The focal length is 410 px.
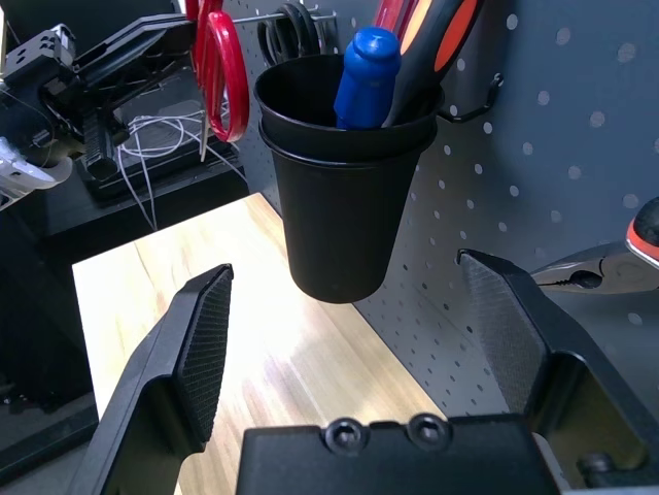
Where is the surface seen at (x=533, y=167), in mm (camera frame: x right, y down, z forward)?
(103, -39, 198)

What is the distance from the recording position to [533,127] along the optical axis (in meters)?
0.189

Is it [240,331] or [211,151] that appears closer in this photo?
[240,331]

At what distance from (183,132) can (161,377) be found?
0.915m

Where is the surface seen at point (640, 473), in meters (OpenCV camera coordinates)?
(0.049, 0.035, 0.062)

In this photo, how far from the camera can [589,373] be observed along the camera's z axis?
0.074 metres

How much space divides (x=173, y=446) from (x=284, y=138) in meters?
0.134

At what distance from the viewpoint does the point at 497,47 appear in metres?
0.188

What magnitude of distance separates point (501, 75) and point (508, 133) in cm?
2.8

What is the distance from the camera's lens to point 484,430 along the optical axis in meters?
0.062

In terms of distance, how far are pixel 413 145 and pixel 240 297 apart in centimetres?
34.9

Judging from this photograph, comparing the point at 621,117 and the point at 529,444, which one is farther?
the point at 621,117

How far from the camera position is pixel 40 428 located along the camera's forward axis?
97.2cm

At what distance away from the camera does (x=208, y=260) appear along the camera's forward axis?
0.535 m

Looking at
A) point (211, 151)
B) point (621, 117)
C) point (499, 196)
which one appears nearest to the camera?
point (621, 117)

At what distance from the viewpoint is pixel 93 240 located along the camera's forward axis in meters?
0.823

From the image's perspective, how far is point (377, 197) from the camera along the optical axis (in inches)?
7.68

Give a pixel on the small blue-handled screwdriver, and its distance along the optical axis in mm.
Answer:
(362,75), 165 mm
